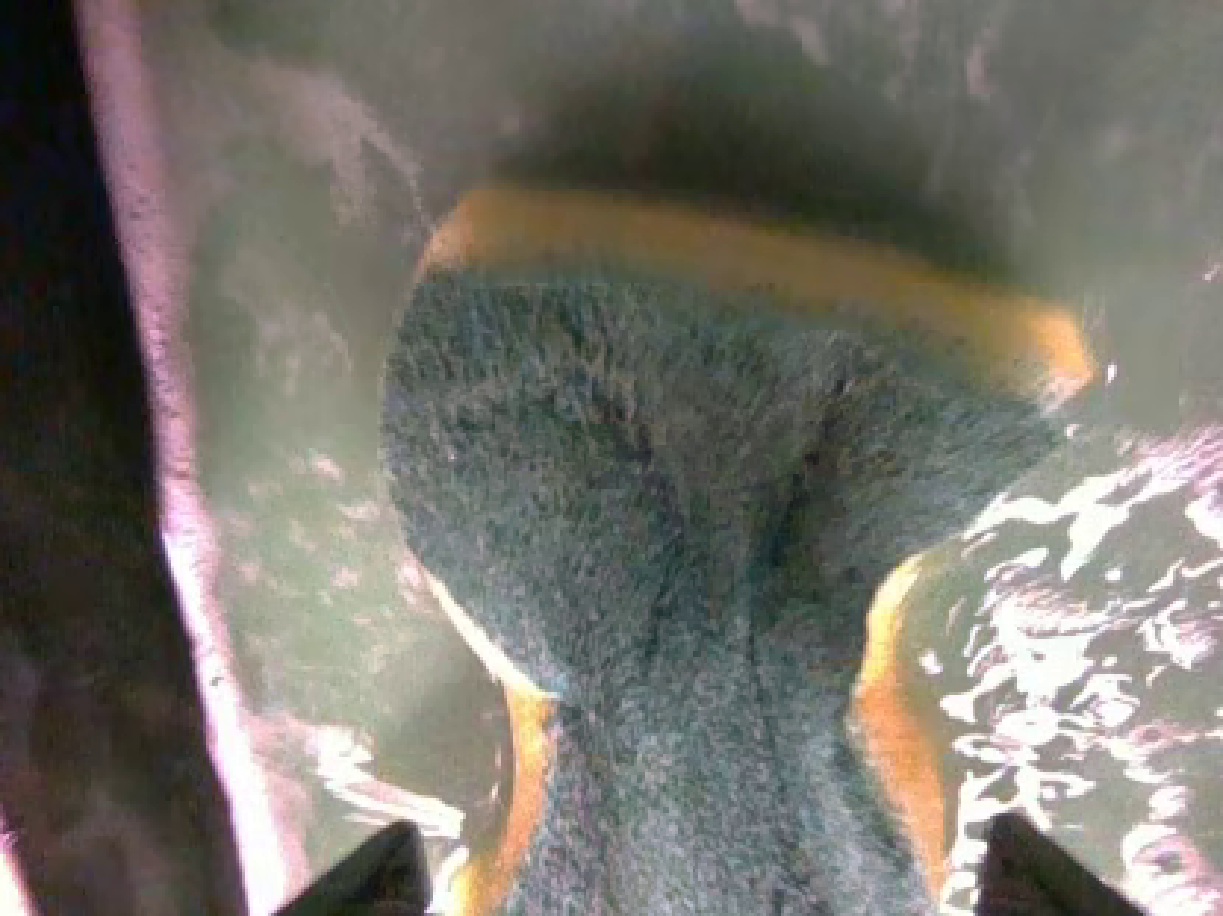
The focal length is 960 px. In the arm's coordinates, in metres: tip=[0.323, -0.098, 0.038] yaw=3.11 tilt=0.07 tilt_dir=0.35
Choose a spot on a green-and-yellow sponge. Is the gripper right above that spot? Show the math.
Green-and-yellow sponge: at (679, 590)
Going straight down, the gripper lands at: (708, 850)
Offset right in the image ≈ -0.004 m
Offset up in the image ≈ 0.027 m
Image right, in the arm's axes = (cos(yaw), sin(yaw)) = (cos(3.11), sin(3.11)) = (-1.000, 0.032)
Image up, in the arm's axes = (-sin(yaw), cos(yaw)) = (-0.032, -1.000)
Move = offset right · image right + offset up · image up = -0.004 · (-1.000, 0.032) + 0.027 · (-0.032, -1.000) = (0.003, -0.027) m
New position = tip + move = (0.323, -0.098) + (0.003, -0.027) = (0.326, -0.125) m
Distance to move = √(0.003² + (-0.027)²) = 0.027 m
Lined up (within 0.02 m)? 0.027 ≥ 0.02, so no
